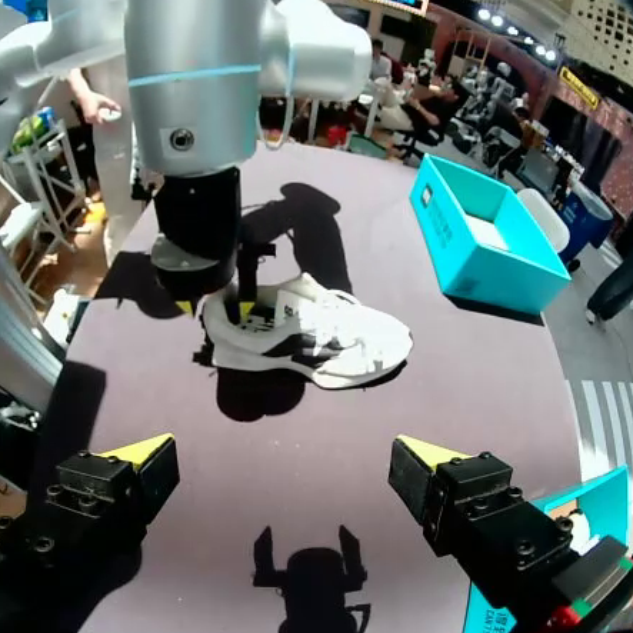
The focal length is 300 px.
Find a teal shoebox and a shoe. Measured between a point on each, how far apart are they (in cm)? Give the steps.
Teal shoebox: pixel (492, 255), depth ≈ 42.7 cm
Shoe: pixel (315, 330), depth ≈ 35.4 cm
Gap across the image ≈ 35.4 cm
Depth gap = 42.7 - 35.4 = 7.3 cm
Straight-line distance = sqrt(gap across the image^2 + depth gap^2) = sqrt(35.4^2 + 7.3^2) = 36.1 cm
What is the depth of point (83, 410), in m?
0.349
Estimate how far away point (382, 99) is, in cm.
204.1
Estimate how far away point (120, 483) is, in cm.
6.7
